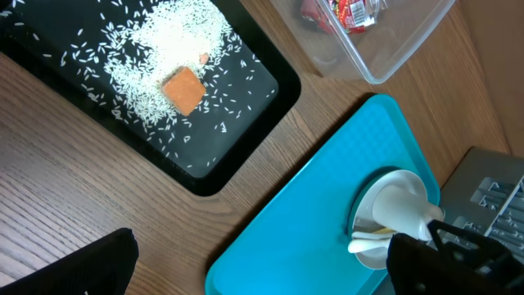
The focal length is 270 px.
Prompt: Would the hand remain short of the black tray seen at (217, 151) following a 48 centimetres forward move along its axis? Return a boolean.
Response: False

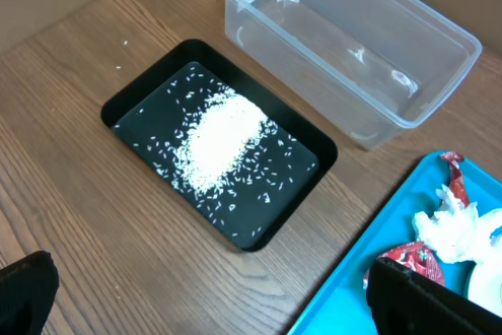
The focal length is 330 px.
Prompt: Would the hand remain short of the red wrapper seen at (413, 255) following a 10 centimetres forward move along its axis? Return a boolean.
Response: True

